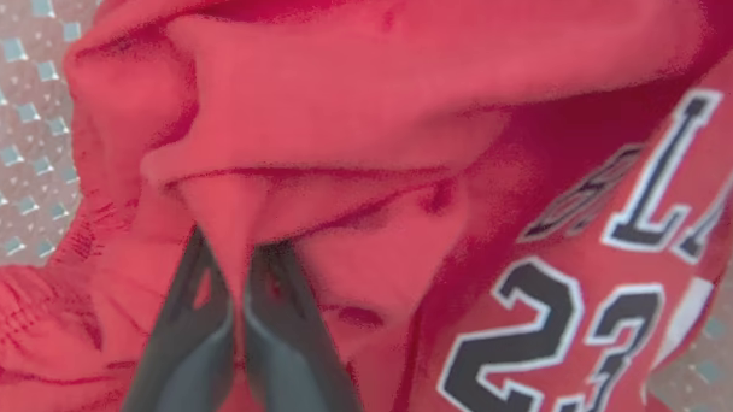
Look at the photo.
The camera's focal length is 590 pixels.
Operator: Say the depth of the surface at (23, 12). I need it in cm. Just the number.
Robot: 13
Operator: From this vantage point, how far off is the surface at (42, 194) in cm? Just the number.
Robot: 16
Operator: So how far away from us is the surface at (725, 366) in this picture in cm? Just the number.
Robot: 17
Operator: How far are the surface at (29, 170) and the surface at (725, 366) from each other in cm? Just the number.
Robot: 19
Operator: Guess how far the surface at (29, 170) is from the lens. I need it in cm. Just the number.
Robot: 16
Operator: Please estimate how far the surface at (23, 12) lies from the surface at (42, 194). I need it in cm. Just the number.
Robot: 6
